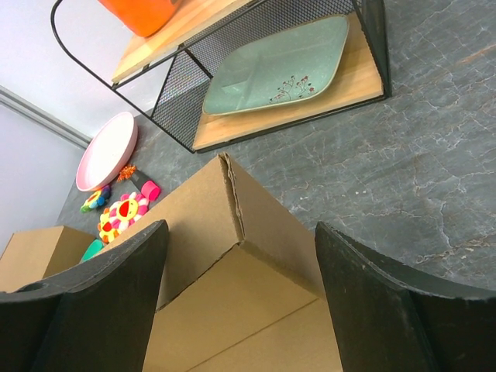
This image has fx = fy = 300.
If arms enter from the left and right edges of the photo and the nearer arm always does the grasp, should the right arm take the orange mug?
no
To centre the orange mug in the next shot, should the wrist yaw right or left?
left
